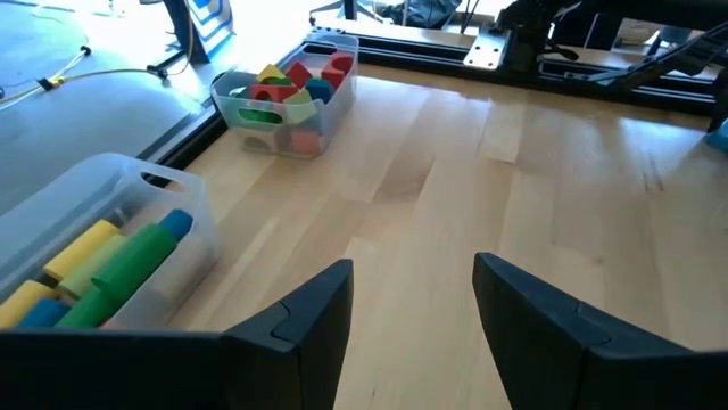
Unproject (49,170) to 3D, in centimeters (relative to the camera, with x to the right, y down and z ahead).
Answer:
(-161.5, -19.6, 184.9)

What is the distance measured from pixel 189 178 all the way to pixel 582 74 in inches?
21.86

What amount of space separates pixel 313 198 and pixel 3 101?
10.011ft

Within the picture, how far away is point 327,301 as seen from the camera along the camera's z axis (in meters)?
0.07

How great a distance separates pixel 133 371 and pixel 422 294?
0.31 meters

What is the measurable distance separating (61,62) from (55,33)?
640mm

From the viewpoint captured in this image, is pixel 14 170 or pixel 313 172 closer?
pixel 313 172

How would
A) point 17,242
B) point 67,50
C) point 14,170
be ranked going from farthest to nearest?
point 67,50, point 14,170, point 17,242

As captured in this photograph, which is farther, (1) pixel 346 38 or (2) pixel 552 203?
(1) pixel 346 38

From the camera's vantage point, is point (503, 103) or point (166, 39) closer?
point (503, 103)

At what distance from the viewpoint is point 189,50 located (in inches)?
105.22

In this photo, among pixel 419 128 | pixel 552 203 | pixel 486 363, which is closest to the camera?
pixel 486 363

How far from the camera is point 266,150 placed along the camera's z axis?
0.47m

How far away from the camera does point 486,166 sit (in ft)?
1.45

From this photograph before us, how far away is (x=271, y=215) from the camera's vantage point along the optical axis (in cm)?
40.1

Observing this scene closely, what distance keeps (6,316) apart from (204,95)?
2346 millimetres

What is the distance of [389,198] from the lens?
1.354 feet

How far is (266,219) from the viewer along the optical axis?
39.9 cm

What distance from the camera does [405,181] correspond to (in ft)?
1.41

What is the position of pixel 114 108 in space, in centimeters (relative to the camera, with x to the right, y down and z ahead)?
(-156.6, -61.9, 225.5)

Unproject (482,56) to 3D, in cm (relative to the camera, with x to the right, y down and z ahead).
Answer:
(18.8, -24.8, 59.5)

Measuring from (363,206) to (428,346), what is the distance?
6.55 inches

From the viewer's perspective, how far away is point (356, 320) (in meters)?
0.32
